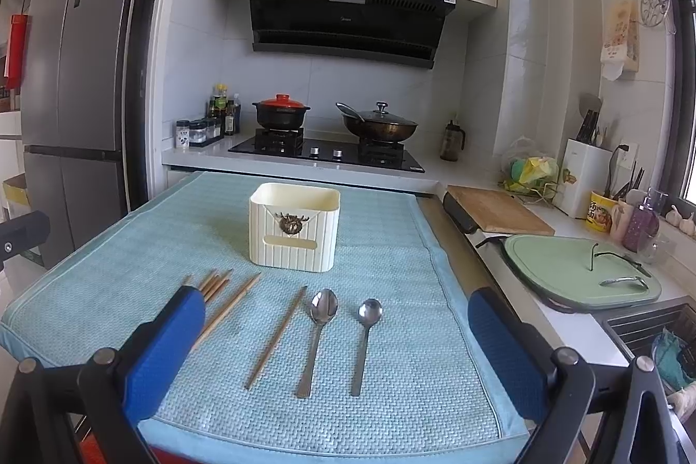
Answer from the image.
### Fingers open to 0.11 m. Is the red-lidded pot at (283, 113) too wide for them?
Yep.

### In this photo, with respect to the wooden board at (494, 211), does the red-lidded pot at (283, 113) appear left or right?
Left.

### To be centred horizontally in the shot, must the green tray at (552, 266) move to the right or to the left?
Left.

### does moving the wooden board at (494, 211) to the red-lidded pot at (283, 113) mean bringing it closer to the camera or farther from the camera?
Farther.

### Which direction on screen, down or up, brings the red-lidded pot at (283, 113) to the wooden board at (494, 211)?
Down.

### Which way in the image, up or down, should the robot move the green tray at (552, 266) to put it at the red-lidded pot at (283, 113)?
Up.

